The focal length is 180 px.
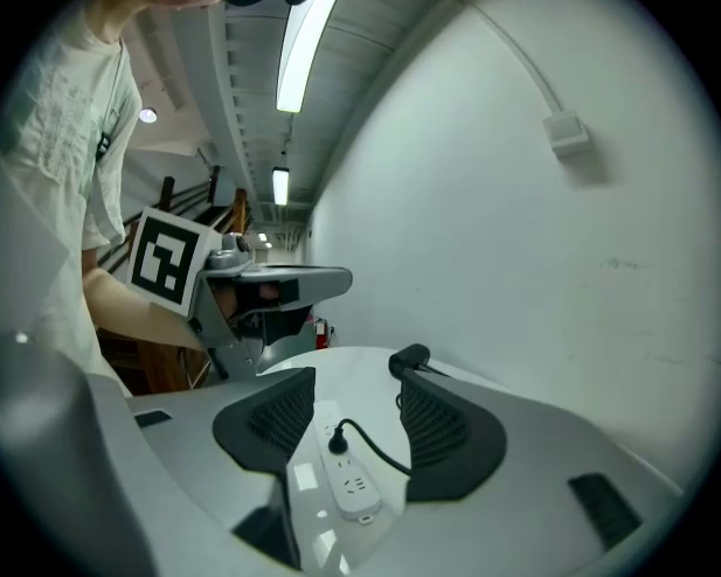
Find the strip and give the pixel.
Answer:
[347,477]

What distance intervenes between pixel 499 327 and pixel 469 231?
10.77 inches

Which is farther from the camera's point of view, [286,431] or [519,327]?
[519,327]

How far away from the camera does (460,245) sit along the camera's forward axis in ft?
1.565

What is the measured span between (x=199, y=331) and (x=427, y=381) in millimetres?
167

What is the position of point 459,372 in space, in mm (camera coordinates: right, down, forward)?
(287, 242, 447)

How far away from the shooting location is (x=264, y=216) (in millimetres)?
3516

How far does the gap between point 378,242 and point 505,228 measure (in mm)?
662

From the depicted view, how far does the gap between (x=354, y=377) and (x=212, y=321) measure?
0.395 meters

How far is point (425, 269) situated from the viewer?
0.621 m

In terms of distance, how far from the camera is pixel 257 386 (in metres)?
0.063

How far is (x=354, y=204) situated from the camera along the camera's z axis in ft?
4.125

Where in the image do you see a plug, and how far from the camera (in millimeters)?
(338, 443), 209 millimeters

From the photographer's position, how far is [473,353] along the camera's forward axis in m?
0.439

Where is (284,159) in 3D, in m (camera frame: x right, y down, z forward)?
(-1.044, -1.776, 1.994)

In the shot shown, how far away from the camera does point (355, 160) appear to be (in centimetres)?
121.2

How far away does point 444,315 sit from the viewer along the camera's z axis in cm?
54.5

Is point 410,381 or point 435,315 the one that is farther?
point 435,315

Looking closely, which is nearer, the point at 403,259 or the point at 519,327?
the point at 519,327
